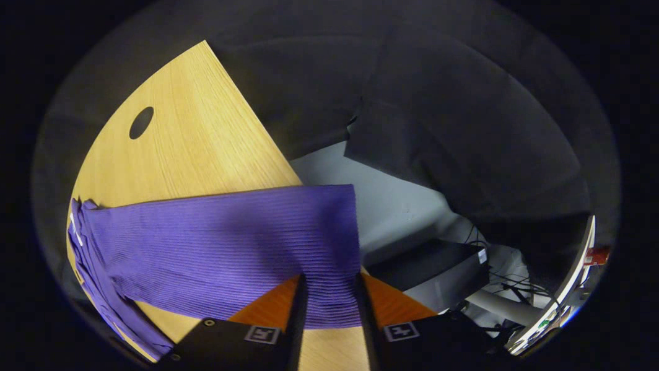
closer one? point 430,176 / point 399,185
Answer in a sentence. For point 430,176 versus point 399,185, closer to the camera is point 430,176.
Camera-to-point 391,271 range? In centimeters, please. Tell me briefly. Looking through the camera, point 391,271 is about 61.8 centimetres away.
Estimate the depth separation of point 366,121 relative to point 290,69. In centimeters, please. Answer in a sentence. The distance from the camera to point 366,121 minus the distance to point 290,69 comes out to 34.4 centimetres.
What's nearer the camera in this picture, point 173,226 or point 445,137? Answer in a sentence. Between point 445,137 and point 173,226, the nearer to the camera turns out to be point 173,226.
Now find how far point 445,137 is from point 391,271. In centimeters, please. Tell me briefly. Point 391,271 and point 445,137 are 53.4 centimetres apart.
